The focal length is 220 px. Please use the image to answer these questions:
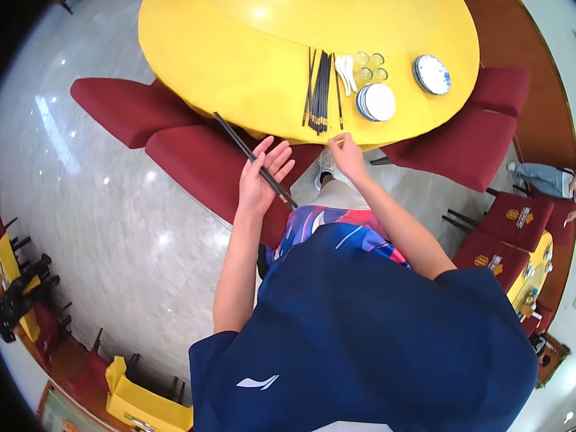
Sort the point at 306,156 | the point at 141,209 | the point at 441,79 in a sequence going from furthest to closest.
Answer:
1. the point at 141,209
2. the point at 306,156
3. the point at 441,79

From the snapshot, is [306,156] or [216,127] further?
[306,156]

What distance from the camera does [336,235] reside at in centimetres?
36.7

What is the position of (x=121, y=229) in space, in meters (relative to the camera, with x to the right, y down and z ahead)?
(-1.335, 0.092, 1.386)

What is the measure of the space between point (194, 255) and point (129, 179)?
2.464 feet

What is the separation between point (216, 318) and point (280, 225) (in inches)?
10.31

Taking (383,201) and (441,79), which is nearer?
(383,201)

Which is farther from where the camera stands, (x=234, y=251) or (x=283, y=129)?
(x=283, y=129)

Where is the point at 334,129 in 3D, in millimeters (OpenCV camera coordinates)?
(136, -263, 623)

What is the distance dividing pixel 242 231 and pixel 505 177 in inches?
110.02

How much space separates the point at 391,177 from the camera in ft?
4.744

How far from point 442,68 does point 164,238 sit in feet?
6.109

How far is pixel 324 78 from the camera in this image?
0.579 metres

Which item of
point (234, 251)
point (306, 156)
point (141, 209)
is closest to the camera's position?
point (234, 251)

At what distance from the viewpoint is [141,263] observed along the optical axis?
57.55 inches

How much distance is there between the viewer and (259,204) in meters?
0.436

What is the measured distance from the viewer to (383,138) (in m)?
0.657

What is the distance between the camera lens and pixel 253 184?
413 mm

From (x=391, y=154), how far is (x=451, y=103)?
0.420 metres

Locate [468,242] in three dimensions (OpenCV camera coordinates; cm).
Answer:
(140.5, 20.1, 129.8)

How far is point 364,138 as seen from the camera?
645mm

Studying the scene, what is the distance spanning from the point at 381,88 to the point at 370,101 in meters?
0.068

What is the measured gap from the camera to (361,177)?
1.500ft
